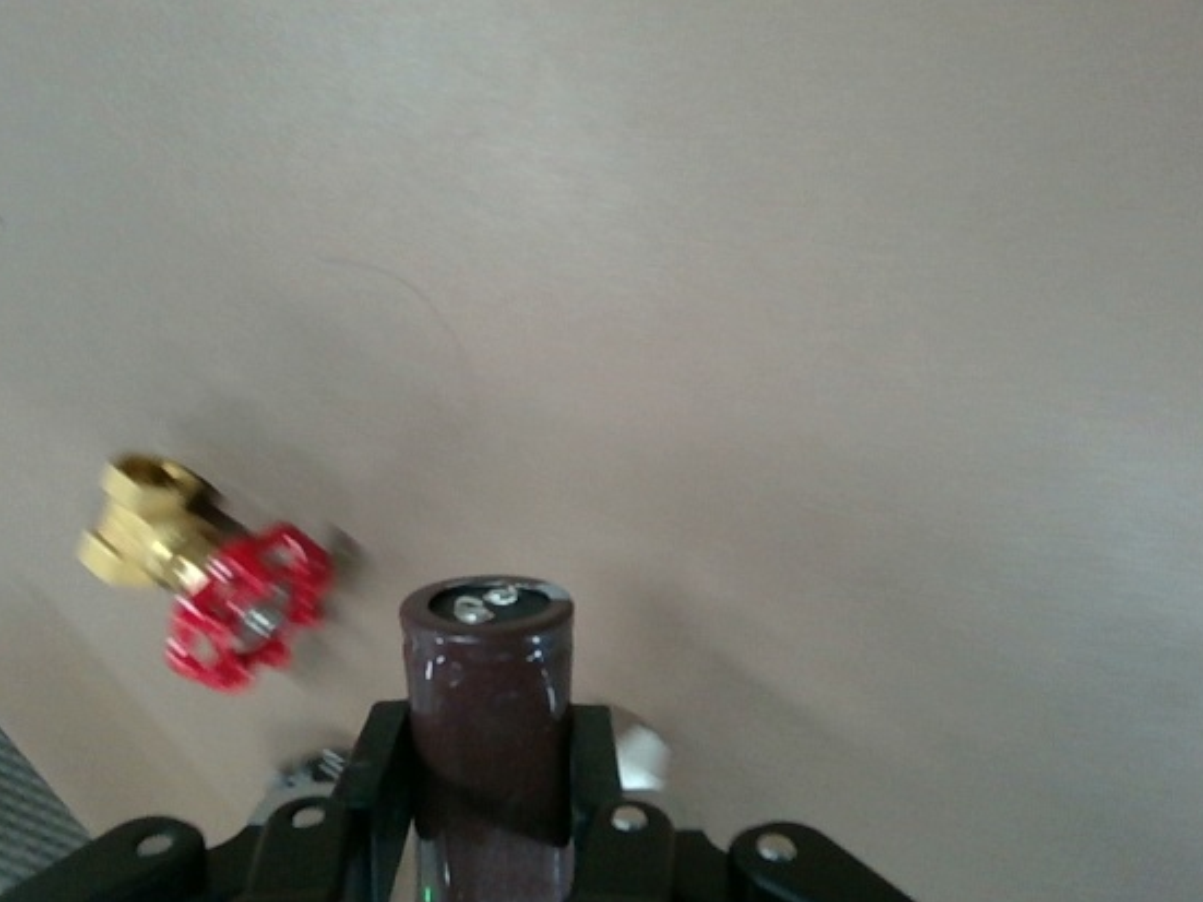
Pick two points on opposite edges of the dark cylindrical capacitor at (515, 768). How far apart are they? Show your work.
Physical size: about 2.4 cm
Endpoints: (424, 768), (566, 768)
Size in pixels = 566 - 424 = 142 px
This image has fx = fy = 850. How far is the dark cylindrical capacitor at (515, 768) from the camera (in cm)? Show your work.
Depth = focal length * physical size / size in pixels = 850 * 2.4 / 142 = 14.4 cm
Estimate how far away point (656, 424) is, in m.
0.234
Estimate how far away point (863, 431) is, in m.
0.223
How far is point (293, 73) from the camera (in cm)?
23.9
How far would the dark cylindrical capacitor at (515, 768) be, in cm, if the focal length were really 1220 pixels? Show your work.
Depth = focal length * physical size / size in pixels = 1220 * 2.4 / 142 = 20.6 cm
